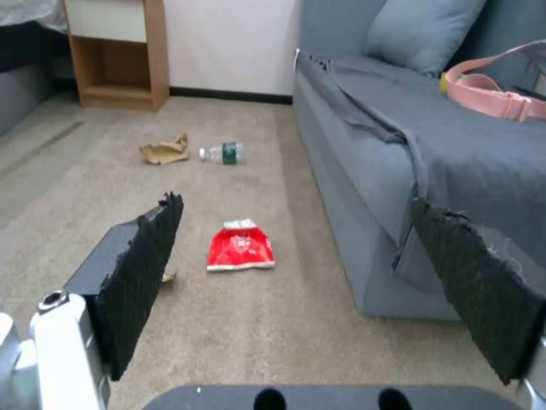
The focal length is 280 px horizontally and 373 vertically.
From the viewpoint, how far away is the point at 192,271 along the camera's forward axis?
2.177 ft

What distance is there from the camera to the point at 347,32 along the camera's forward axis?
1.554 m

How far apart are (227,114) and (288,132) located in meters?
0.402

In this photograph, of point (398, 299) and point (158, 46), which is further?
point (158, 46)

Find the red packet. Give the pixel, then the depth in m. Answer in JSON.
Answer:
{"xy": [240, 246], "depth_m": 0.684}

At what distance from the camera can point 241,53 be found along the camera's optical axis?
1.764 m

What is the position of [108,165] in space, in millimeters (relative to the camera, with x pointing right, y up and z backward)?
(-619, 114, -1034)

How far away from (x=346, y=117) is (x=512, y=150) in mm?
316

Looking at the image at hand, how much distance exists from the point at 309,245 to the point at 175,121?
1.024 meters

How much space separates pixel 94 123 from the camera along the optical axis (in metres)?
1.338

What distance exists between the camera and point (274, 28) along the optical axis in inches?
67.43

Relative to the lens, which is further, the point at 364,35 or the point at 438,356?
the point at 364,35

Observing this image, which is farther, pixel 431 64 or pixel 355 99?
pixel 431 64

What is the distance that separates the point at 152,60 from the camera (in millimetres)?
1475

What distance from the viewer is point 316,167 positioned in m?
1.039

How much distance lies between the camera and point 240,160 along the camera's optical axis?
3.783 ft

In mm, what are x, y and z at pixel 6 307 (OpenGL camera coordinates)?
(-530, -151, -547)

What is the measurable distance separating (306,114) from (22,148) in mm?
1149
